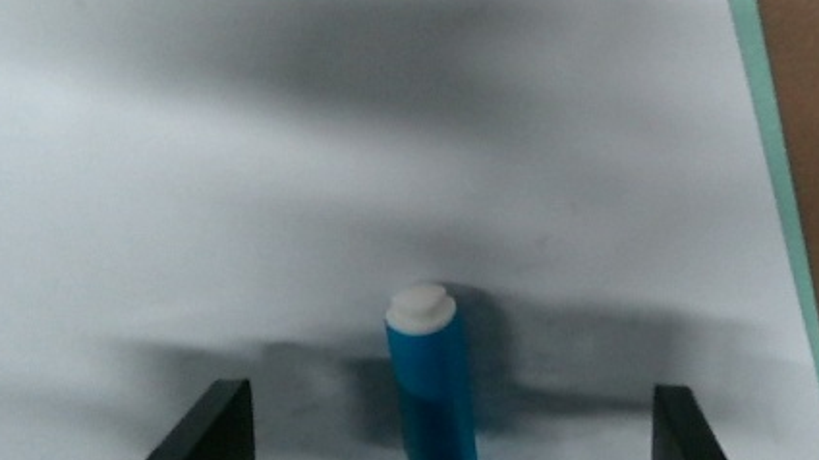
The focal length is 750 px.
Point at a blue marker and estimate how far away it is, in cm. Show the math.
Position in the image: (437, 445)
Opposite edges: (404, 447), (474, 439)
Span in pixels = √((474 - 404)² + (447 - 439)²) = 70 px
Real span ≈ 1.6 cm
Depth = focal length × real span / span in pixels = 750 × 1.6 / 70 = 17.1 cm
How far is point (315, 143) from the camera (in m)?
0.16
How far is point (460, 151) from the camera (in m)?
0.16
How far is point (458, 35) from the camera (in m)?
0.15
